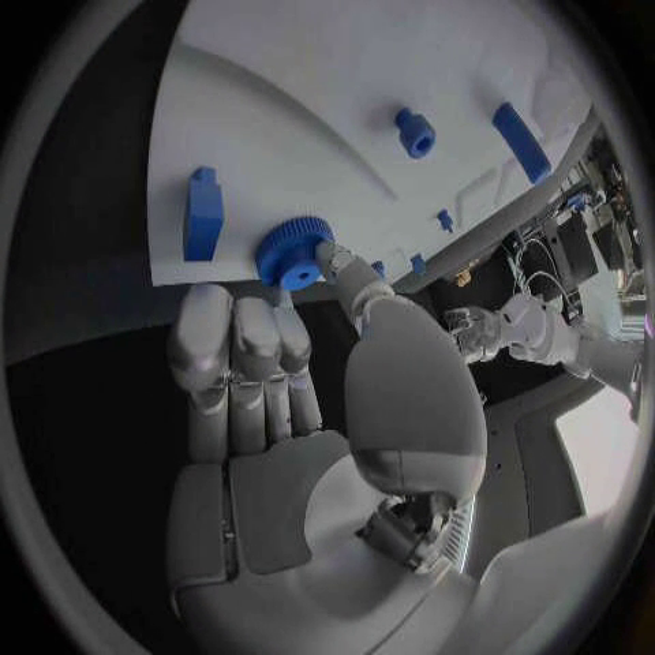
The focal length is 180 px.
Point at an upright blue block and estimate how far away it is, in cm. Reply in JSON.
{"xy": [205, 212], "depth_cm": 5.1}
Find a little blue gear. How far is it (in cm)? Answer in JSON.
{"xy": [291, 255], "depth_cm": 11.6}
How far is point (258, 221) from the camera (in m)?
0.100
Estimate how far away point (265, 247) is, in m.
0.113
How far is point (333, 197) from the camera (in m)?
0.104
